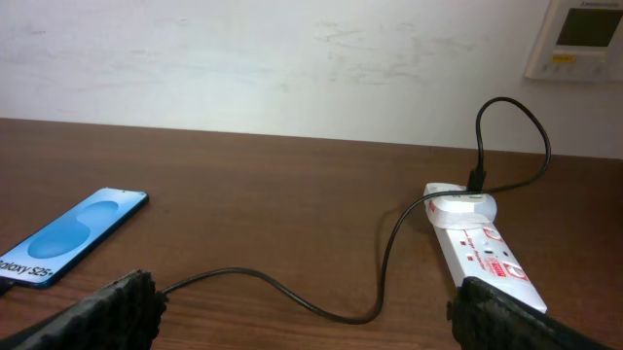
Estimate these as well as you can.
> Of the two, pixel (330, 303) and pixel (98, 61), which one is farther back?
That's pixel (98, 61).
> How far apart, point to point, are pixel (127, 27) and pixel (174, 262), in millimetres?
Best guess: 454 millimeters.
> If you measured straight from pixel (313, 24) to pixel (525, 94) with a ruler, what would you get, in millimetres?
Around 396 millimeters, point to point.
> How much is the distance from pixel (98, 61) to pixel (330, 303), in millimetres?
approx 606 millimeters
